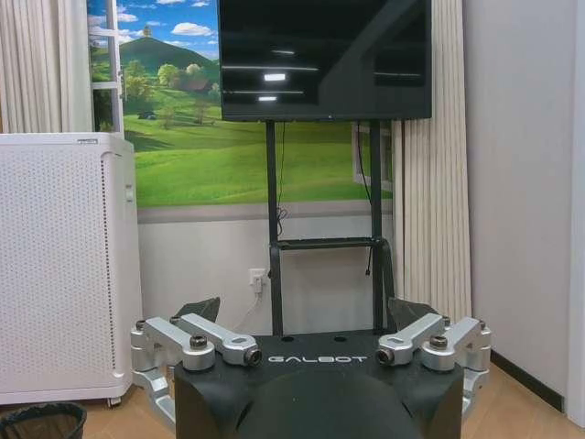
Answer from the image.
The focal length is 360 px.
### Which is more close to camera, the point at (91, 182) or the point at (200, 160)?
The point at (91, 182).

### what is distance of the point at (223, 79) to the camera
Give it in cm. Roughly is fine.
150cm.

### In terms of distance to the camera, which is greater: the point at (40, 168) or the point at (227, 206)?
The point at (227, 206).

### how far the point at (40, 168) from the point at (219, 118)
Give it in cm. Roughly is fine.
82cm.

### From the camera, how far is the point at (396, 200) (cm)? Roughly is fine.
177cm.

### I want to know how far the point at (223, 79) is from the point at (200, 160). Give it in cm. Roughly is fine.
47cm.

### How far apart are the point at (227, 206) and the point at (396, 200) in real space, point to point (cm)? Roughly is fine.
85cm.

